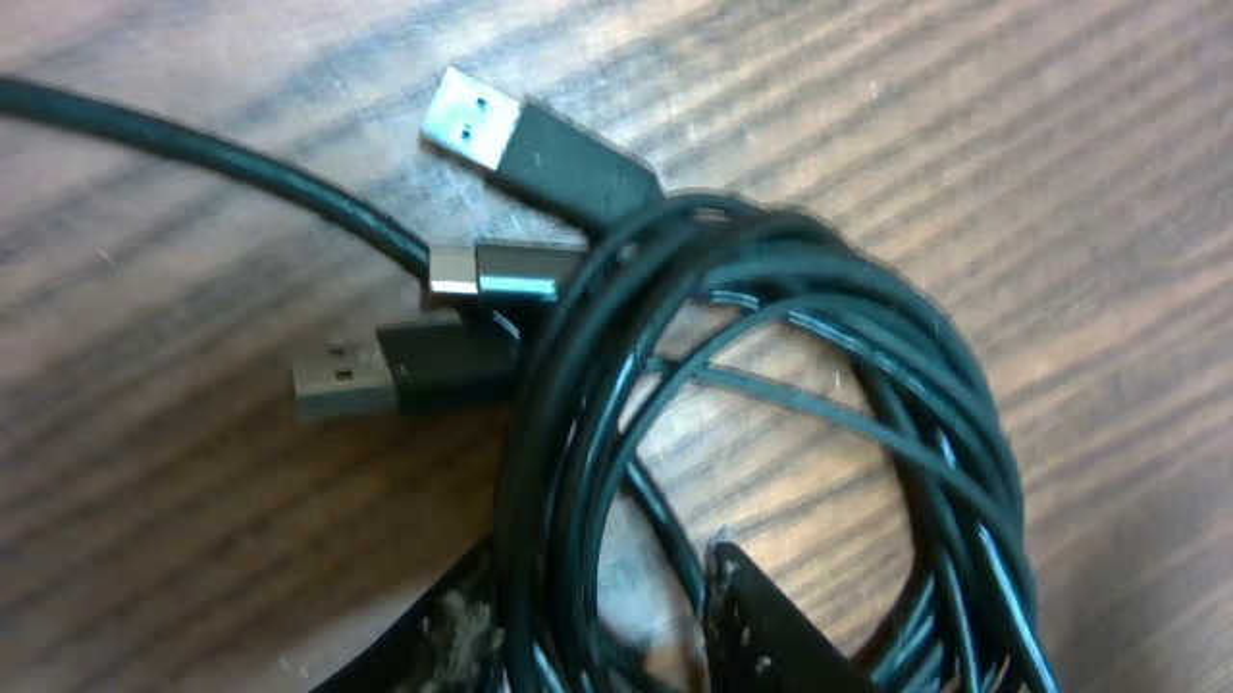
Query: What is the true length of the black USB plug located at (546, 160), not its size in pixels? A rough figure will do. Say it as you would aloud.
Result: four centimetres
